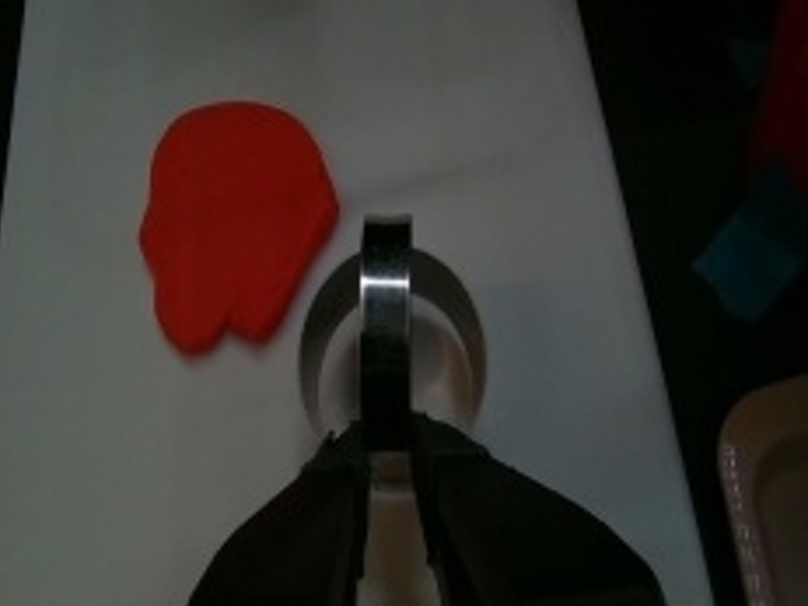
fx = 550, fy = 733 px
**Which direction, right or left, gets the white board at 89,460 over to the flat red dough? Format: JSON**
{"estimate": "right"}

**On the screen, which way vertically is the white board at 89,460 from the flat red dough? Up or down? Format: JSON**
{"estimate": "down"}

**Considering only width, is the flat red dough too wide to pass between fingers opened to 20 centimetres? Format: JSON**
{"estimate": false}

